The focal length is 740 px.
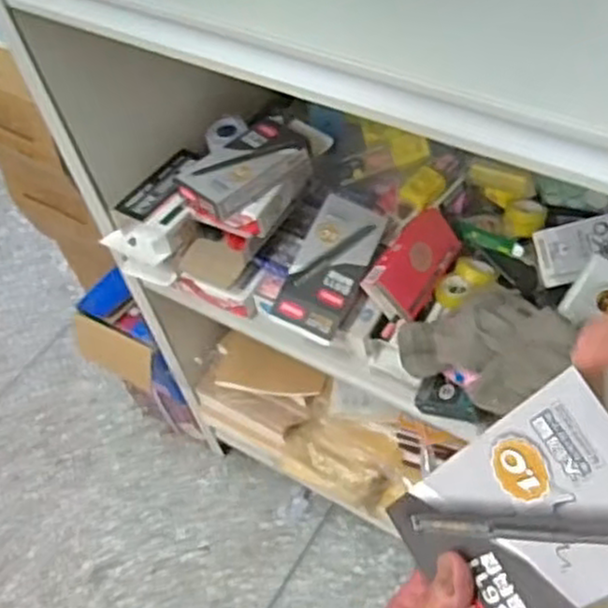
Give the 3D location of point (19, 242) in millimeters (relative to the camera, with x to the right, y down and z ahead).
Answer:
(-730, -163, 2004)

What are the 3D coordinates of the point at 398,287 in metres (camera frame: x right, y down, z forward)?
(0.116, -0.020, 0.896)

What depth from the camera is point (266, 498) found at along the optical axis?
4.845 feet

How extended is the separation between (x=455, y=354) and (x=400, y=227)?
22.5 centimetres

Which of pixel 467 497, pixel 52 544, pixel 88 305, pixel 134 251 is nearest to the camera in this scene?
pixel 467 497

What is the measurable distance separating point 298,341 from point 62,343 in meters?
1.006

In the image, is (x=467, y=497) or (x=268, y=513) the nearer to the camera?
(x=467, y=497)

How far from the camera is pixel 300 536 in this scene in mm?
1428

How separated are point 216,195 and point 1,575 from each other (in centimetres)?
98.1

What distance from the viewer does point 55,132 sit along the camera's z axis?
903 millimetres

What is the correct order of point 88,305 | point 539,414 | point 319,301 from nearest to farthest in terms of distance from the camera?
point 539,414
point 319,301
point 88,305

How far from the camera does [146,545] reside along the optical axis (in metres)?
1.473

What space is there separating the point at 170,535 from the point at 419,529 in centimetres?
117.2

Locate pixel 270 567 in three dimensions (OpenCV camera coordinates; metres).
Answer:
(-0.055, 0.471, 1.405)

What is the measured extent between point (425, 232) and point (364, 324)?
141 mm

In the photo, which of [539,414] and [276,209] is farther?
[276,209]

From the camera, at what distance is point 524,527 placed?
0.334m

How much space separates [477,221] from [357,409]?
1.129 feet

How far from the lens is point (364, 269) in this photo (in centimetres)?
91.6

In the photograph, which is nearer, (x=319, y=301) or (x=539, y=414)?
(x=539, y=414)

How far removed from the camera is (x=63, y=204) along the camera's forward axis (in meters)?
1.462

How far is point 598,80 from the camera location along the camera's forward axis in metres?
0.599

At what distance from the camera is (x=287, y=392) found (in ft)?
4.001
